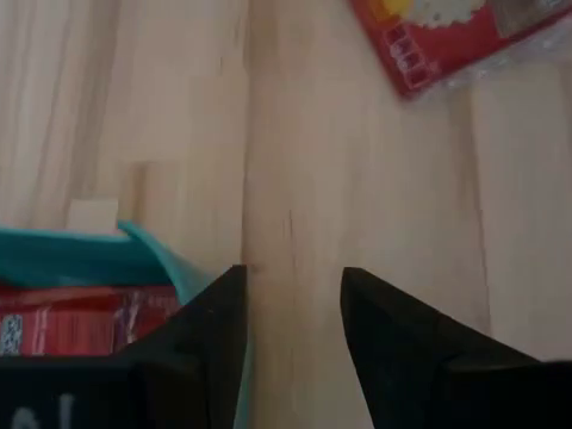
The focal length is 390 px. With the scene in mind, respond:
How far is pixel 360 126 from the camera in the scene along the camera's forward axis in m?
0.240

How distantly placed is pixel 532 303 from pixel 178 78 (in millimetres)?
257

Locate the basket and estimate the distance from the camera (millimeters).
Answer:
(22, 257), 230 millimeters

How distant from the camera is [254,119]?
0.831ft

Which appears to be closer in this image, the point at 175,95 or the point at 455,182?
the point at 455,182

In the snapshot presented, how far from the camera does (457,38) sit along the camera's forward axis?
0.228 m

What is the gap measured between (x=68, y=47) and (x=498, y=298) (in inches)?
13.63

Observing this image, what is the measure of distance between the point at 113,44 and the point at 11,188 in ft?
0.438

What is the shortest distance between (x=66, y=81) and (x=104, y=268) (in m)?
0.157

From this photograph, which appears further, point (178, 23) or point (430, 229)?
point (178, 23)

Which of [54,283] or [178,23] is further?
[178,23]

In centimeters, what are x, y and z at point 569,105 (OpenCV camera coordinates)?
(15.7, -6.1, 22.3)

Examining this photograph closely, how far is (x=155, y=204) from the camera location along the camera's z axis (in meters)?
0.252

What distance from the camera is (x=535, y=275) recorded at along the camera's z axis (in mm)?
206

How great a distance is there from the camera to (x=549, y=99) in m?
0.225

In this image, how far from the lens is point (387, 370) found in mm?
76

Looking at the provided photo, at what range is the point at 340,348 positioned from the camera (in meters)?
0.213

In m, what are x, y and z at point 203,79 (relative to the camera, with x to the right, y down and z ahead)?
(-0.058, -0.095, 0.267)
